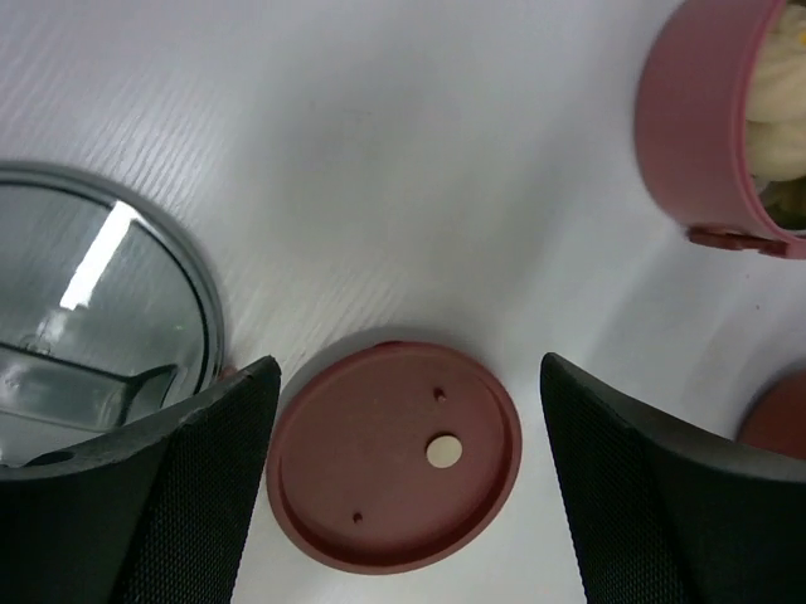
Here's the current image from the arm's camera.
the lid how wide
(in metres)
0.14 meters
Report the point-to-point distance between the lid located at (378, 466) and the empty bowl located at (88, 290). (in metres)
0.17 meters
How far is the lid from where the picture was taken in metres?
0.28 meters
